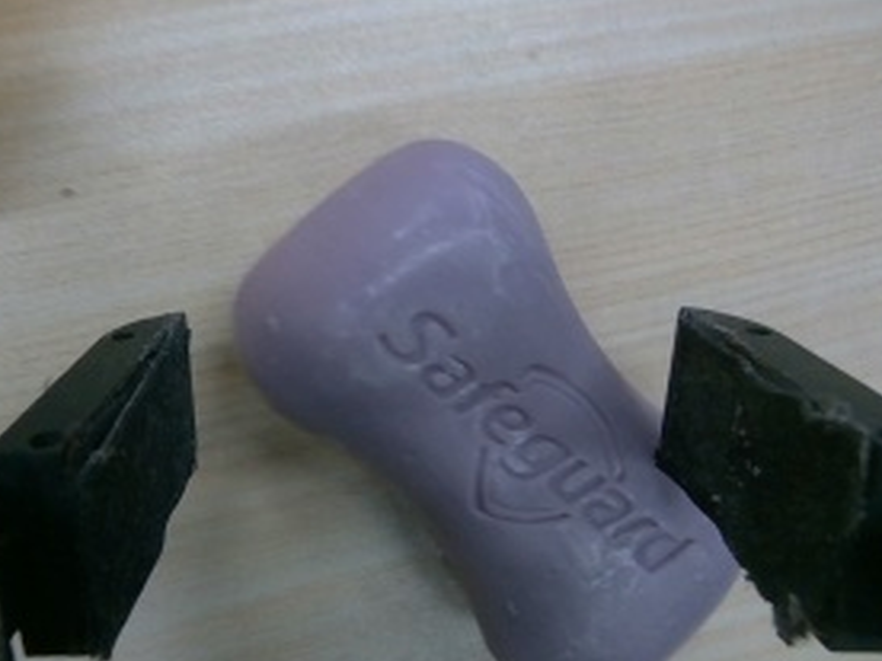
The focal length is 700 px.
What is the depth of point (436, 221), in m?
0.095
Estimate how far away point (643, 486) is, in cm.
8.8
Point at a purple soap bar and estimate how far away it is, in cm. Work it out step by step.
Position in the image: (417, 349)
Endpoints: (319, 209), (691, 631)
Size in the image = √((691 − 319)² + (631 − 209)²) = 563 px
True size ≈ 8.2 cm
Distance from the camera = focal length × true size ÷ size in the image = 700 × 8.2 ÷ 563 = 10.2 cm
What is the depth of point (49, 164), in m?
0.113
